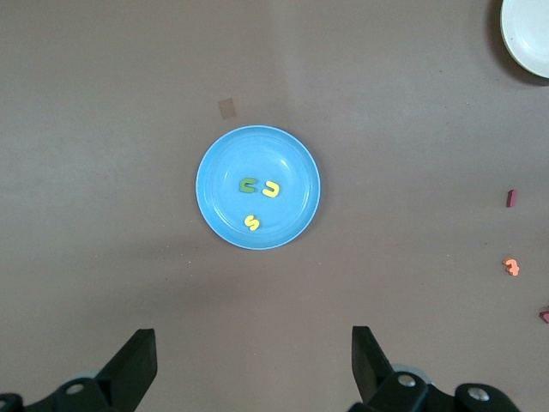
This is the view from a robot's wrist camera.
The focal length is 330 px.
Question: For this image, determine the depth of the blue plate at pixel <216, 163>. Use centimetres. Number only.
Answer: 53.8

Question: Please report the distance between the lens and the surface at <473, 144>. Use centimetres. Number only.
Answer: 54.0

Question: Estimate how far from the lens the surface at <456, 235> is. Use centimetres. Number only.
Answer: 56.0

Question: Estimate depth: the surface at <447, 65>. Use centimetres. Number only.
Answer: 52.4

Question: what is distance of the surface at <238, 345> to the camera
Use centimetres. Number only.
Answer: 59.4

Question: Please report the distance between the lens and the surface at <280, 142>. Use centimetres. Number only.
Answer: 53.3

